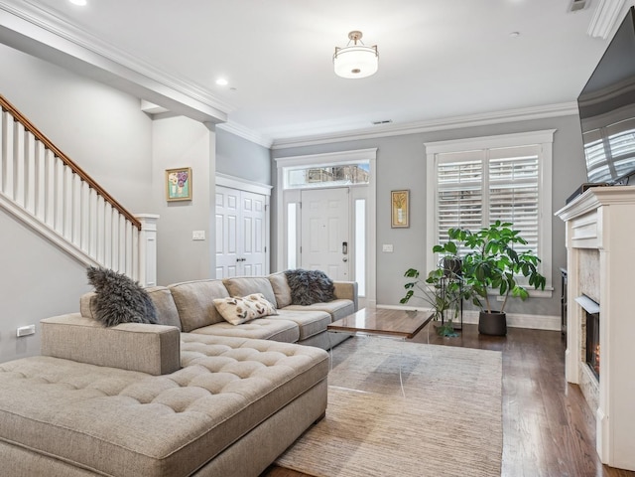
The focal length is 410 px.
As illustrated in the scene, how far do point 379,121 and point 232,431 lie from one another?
16.5ft

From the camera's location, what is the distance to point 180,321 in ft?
10.4

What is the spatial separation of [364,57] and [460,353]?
2892mm

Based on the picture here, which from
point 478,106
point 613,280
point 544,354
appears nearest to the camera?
point 613,280

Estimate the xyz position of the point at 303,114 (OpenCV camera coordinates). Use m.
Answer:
(-0.20, -1.69, 5.57)

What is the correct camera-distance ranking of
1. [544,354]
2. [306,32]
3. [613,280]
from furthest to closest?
1. [544,354]
2. [306,32]
3. [613,280]

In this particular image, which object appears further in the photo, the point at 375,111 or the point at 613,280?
the point at 375,111

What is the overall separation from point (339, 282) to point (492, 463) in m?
2.98

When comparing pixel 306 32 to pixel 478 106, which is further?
pixel 478 106

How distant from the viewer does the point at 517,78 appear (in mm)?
4316

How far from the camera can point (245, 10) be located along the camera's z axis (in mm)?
3061

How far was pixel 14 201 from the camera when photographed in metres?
3.16

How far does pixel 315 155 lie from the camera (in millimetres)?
6590

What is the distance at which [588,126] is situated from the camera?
9.78 feet

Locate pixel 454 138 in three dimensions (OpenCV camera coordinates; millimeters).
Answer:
(1933, -1403, 5723)

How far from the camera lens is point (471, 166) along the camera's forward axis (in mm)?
5594

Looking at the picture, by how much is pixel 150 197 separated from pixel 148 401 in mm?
4388

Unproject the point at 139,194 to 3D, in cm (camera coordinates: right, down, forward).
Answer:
(-239, -59, 545)

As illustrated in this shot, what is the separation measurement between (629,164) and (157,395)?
273 centimetres

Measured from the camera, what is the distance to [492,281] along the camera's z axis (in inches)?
194

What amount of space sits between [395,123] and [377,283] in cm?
238

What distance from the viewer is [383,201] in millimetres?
6160
